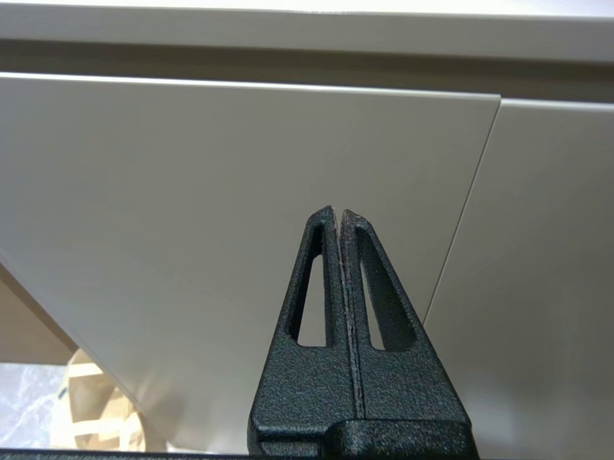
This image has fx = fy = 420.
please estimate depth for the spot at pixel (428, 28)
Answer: I'd say 10.0 in.
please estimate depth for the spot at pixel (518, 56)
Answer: I'd say 10.1 in.
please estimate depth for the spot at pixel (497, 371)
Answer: I'd say 21.6 in.
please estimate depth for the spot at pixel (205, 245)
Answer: I'd say 17.7 in.
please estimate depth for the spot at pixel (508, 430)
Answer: I'd say 24.7 in.
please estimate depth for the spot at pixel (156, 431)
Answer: I'd say 39.4 in.
